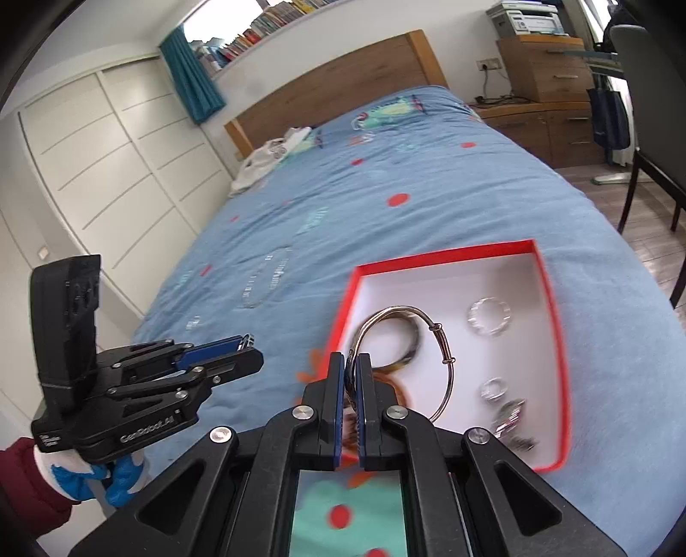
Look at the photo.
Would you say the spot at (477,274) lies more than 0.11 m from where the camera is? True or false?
true
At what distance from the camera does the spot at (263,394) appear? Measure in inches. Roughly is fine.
11 in
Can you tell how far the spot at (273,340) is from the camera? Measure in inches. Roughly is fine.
13 in
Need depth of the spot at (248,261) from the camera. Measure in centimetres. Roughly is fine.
56 cm
